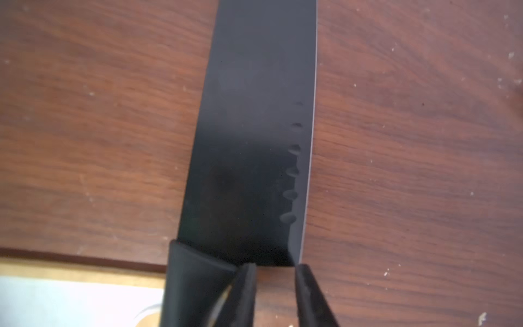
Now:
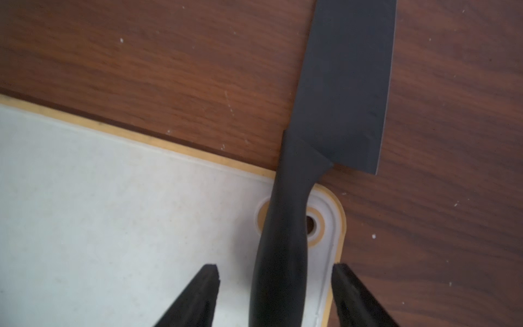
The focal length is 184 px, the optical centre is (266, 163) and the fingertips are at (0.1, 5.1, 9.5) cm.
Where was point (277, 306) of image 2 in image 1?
out of view
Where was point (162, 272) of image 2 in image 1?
out of view
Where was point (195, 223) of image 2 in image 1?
out of view
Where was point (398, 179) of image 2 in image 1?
[319, 256]
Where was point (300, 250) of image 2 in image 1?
out of view
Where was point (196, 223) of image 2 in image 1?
out of view
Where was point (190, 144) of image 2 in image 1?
[28, 255]
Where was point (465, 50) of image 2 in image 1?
[395, 94]
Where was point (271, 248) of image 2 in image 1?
out of view
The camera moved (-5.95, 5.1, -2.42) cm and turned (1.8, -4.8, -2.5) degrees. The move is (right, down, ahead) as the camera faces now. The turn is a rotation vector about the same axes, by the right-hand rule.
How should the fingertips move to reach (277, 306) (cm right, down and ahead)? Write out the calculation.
Match in image 1: out of view, so can't triangulate
Depth by eye ≈ 10.2 cm
Right of the camera ≈ 0.6 cm
Down from the camera ≈ 7.4 cm
From the fingertips = (right, down, depth) - fingertips = (0.6, 7.4, 10.2) - (0.1, 5.1, 9.5) = (0.5, 2.3, 0.7) cm
If I closed now, would that point be between the fingertips? no
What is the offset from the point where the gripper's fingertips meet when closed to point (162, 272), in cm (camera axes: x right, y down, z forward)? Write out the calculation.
Match in image 1: out of view, so can't triangulate
Depth by eye ≈ 11.1 cm
Right of the camera ≈ -6.3 cm
Down from the camera ≈ 6.1 cm
From the fingertips = (right, down, depth) - fingertips = (-6.3, 6.1, 11.1) - (0.1, 5.1, 9.5) = (-6.4, 1.0, 1.6) cm
If I closed now, would that point be between the fingertips? no
